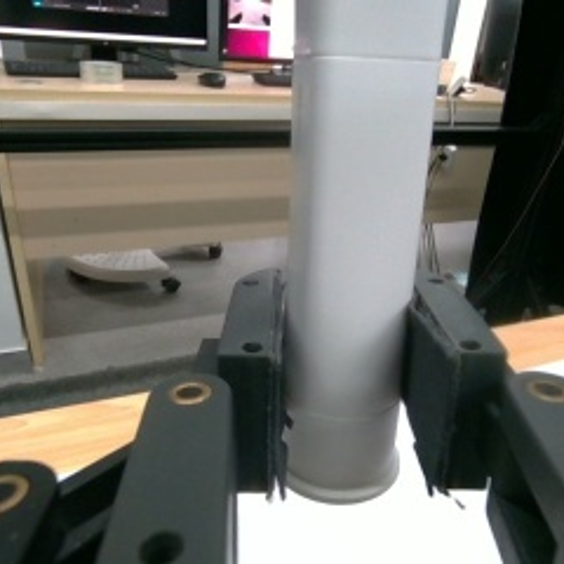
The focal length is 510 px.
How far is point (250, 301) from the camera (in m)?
0.095
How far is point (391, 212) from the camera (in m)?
0.084
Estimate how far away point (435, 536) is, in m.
0.334
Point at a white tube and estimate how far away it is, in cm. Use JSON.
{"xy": [367, 50], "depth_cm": 7.7}
